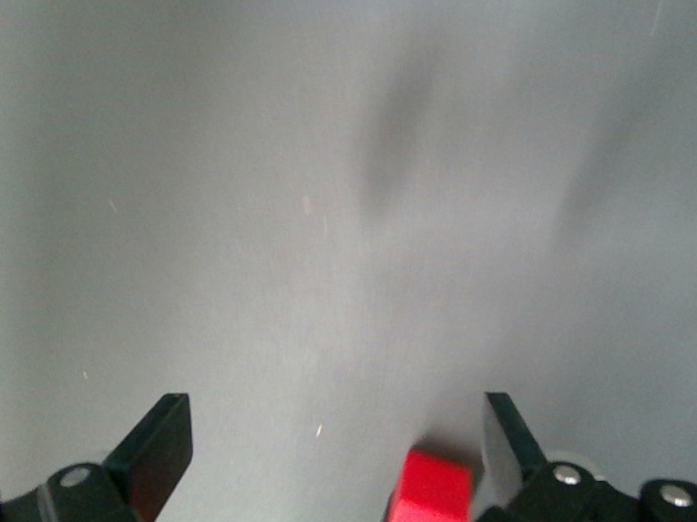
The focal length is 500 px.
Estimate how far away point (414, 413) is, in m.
0.263
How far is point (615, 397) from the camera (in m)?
0.239
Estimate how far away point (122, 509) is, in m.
0.088
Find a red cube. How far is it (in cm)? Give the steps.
Location: (434, 496)
Opposite edges: (394, 491), (469, 510)
Span in the image = √((469 − 394)² + (510 − 491)²) = 77 px
Physical span ≈ 3.7 cm
Depth = focal length × physical span / span in the image = 500 × 3.7 / 77 = 24.0 cm
